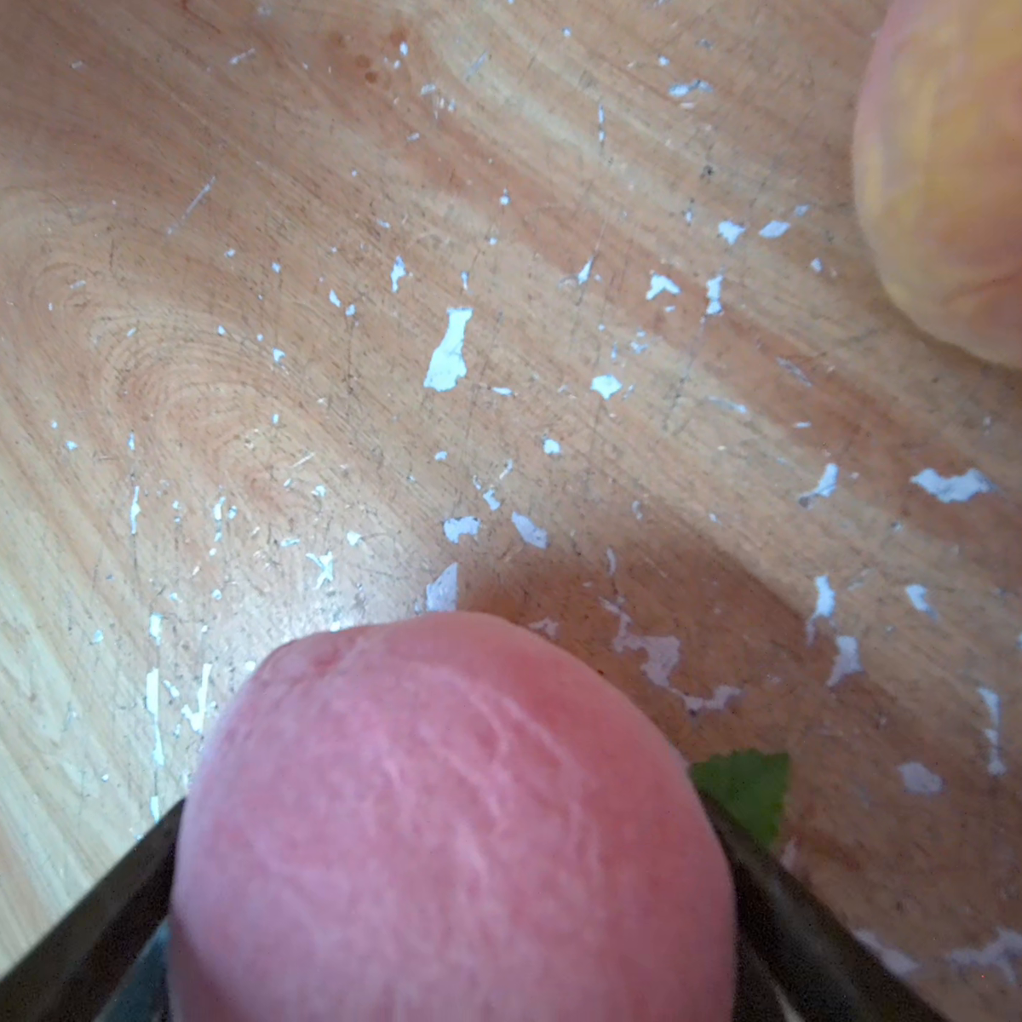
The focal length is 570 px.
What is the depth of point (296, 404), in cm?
14.9
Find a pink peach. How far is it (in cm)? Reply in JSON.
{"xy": [447, 823], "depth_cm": 6.1}
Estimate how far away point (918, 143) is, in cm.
7.8
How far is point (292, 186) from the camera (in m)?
0.156
